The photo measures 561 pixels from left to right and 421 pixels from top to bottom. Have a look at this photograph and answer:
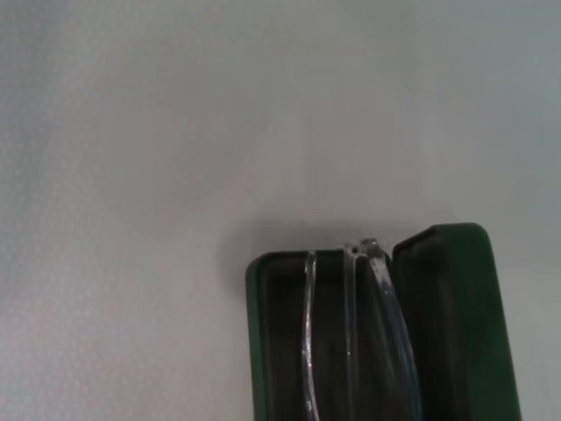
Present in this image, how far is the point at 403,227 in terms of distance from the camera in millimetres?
258

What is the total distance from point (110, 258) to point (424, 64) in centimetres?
18.9

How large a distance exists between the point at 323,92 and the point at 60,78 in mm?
118

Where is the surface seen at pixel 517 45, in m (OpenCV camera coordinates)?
(0.134, -0.097, 0.311)

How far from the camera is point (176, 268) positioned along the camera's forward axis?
21.8 cm

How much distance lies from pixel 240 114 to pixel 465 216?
0.413ft

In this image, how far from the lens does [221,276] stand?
0.223m

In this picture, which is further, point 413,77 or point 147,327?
point 413,77

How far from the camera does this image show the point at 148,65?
23.2cm

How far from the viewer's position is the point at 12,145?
206mm

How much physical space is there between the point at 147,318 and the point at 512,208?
194 millimetres

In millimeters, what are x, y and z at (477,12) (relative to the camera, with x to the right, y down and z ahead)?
(110, -114, 308)

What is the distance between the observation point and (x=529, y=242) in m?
0.282

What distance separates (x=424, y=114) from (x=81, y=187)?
172mm

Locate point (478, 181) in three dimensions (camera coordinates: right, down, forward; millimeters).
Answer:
(101, -16, 281)

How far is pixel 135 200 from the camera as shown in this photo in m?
0.218

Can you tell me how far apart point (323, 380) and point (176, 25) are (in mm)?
165

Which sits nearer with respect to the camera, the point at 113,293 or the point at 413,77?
the point at 113,293

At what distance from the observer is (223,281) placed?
223 millimetres

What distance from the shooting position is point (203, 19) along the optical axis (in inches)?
9.71
